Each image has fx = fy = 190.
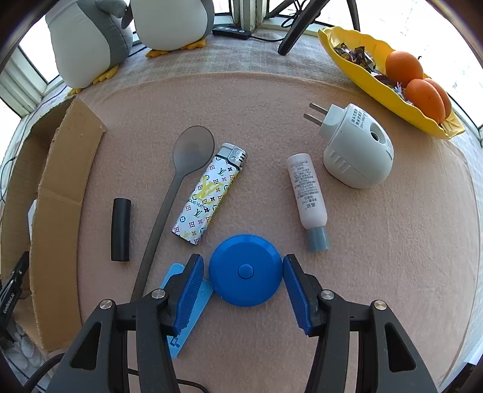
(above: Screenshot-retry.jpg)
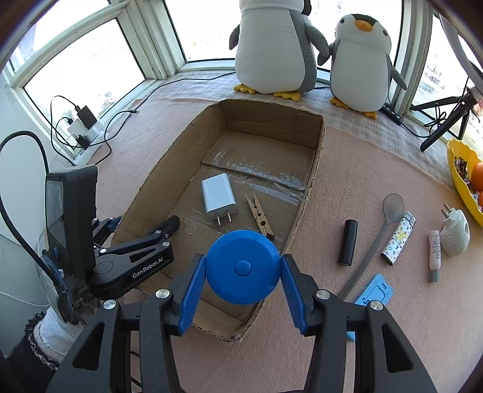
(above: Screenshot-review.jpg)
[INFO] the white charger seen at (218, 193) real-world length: 5.1 centimeters
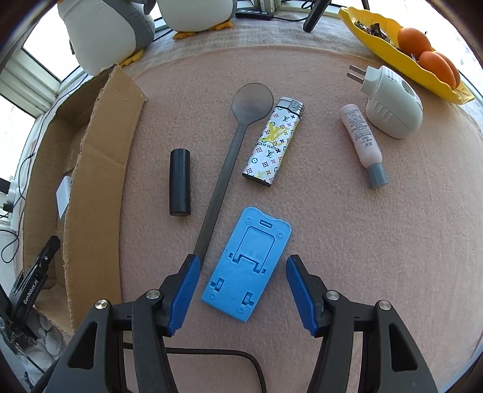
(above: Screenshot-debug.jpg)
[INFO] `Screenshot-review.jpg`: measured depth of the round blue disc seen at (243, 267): 11.0 centimeters
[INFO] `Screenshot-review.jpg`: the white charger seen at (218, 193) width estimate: 3.5 centimeters
